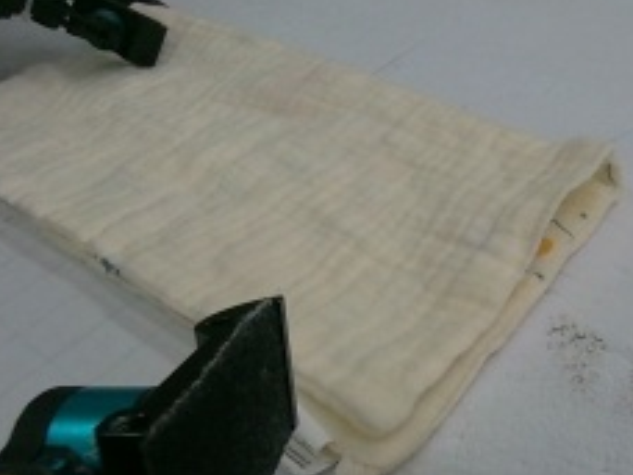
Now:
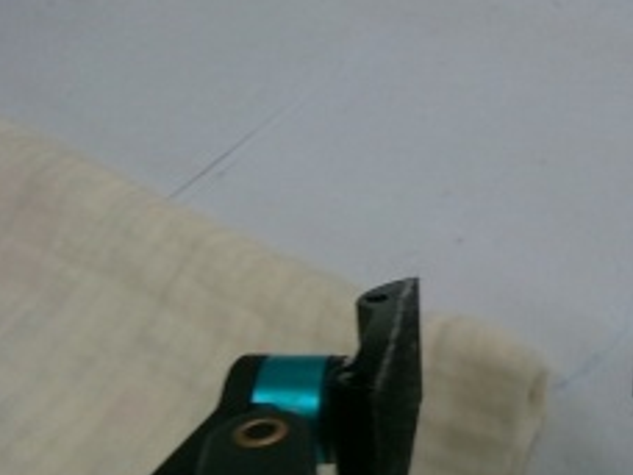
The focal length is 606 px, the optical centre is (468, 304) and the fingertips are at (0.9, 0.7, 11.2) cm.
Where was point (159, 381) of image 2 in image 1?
[392, 161]
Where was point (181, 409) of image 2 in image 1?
[406, 172]
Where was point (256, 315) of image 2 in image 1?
[455, 135]
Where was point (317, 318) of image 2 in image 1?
[494, 139]
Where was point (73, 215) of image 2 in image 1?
[342, 85]
